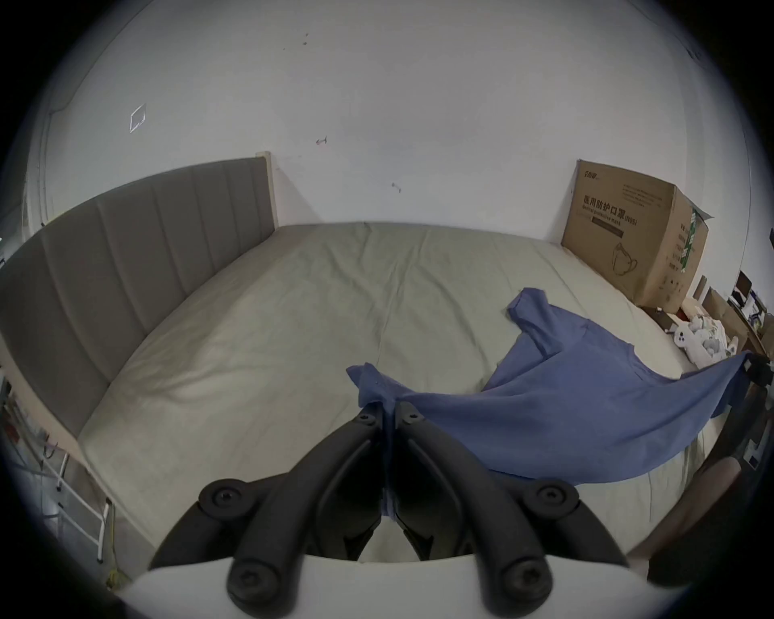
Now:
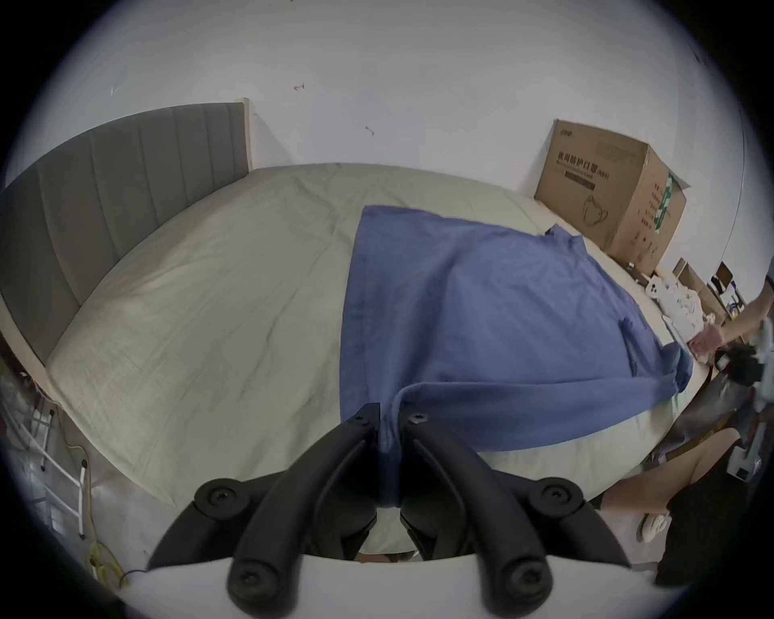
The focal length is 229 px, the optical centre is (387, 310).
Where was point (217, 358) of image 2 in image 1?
hidden
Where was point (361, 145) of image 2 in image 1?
[388, 203]
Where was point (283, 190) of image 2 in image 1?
[314, 266]
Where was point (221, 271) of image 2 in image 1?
[266, 392]
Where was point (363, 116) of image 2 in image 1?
[389, 172]
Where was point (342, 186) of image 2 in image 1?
[375, 263]
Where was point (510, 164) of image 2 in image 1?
[536, 213]
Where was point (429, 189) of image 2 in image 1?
[464, 260]
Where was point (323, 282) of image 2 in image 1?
hidden
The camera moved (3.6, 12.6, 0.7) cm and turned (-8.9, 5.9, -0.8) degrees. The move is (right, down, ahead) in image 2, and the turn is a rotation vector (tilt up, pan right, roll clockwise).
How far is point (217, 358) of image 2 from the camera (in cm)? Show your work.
In image 1: hidden, so can't triangulate
Depth ≈ 17.7 cm
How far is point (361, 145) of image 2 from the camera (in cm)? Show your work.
In image 1: (388, 203)
Lens distortion: too large to triangulate
Depth ≈ 88.2 cm
